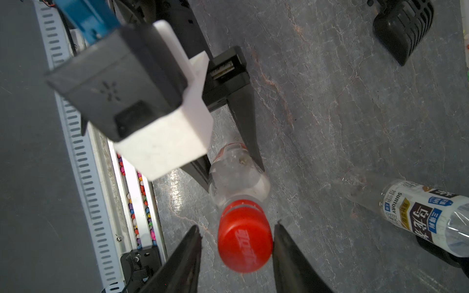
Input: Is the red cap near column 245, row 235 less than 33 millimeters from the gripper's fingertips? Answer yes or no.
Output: Yes.
